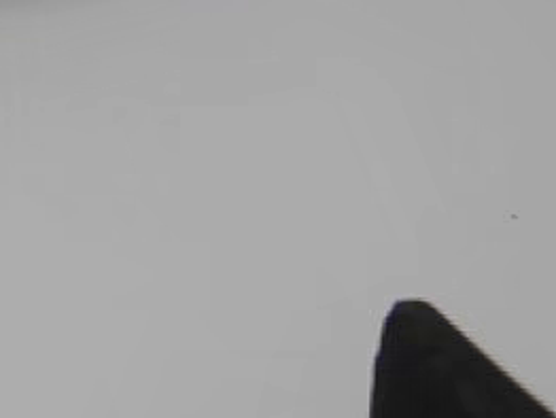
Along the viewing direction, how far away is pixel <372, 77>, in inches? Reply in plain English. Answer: It's 18.0 inches away.
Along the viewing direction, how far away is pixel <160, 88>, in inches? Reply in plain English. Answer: It's 17.4 inches away.
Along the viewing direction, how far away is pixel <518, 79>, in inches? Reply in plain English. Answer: It's 18.3 inches away.
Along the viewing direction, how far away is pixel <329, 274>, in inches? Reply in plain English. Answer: It's 15.6 inches away.
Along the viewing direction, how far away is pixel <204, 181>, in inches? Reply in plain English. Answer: It's 16.4 inches away.
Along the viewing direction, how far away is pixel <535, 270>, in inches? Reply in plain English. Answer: It's 16.0 inches away.
